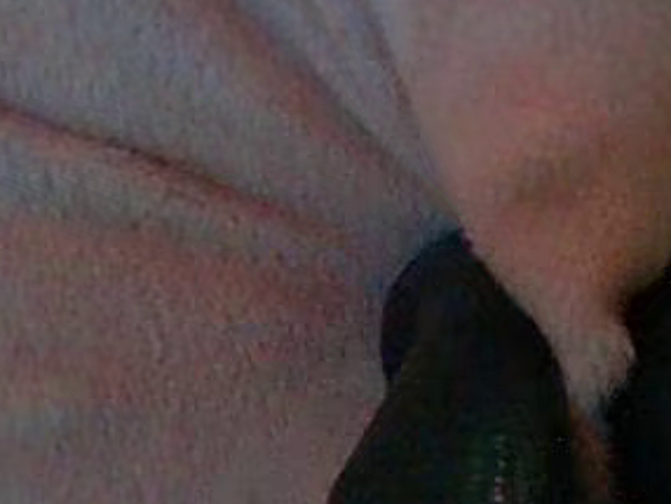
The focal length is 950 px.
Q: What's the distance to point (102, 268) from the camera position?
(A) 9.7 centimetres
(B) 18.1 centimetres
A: (A) 9.7 centimetres
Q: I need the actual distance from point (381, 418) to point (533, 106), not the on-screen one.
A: 2.5 centimetres
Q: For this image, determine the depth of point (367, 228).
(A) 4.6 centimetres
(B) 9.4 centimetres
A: (B) 9.4 centimetres
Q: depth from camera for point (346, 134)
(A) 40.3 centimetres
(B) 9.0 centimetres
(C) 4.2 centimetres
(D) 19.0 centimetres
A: (B) 9.0 centimetres
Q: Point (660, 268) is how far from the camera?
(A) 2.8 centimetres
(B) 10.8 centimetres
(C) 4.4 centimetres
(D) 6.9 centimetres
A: (D) 6.9 centimetres
